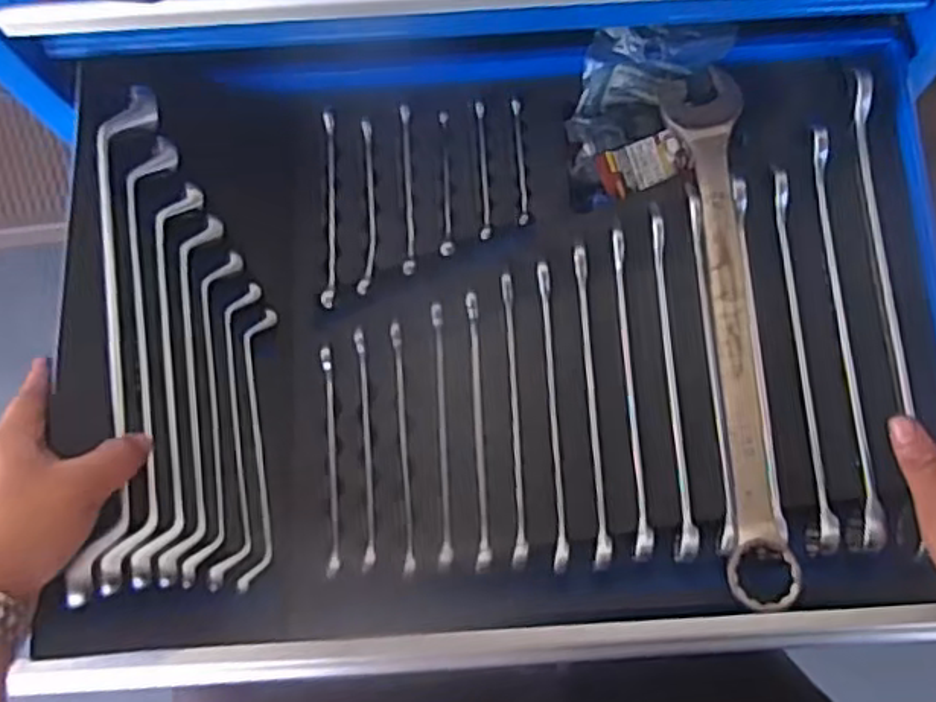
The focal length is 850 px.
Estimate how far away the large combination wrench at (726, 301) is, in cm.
55.9
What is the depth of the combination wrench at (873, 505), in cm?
55.4
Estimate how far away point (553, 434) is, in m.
0.551
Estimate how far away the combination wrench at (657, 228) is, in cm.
55.7
